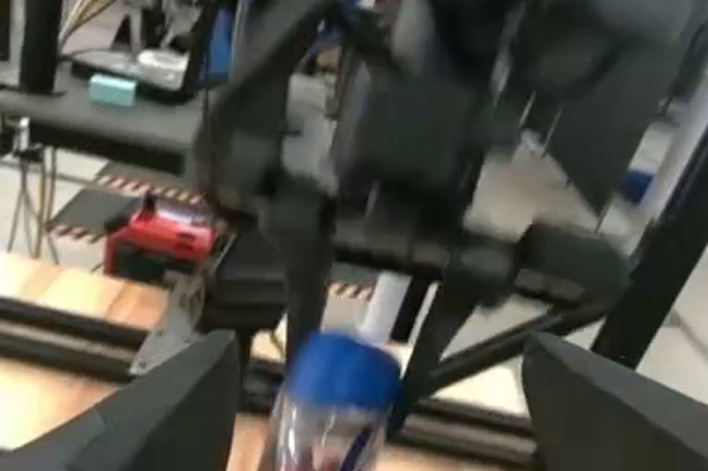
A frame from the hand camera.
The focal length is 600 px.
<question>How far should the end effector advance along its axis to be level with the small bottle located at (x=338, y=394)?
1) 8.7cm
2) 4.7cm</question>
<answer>1) 8.7cm</answer>
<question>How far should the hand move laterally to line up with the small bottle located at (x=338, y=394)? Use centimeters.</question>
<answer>left by 0.7cm</answer>
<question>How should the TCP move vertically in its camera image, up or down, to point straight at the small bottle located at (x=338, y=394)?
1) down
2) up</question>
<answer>1) down</answer>
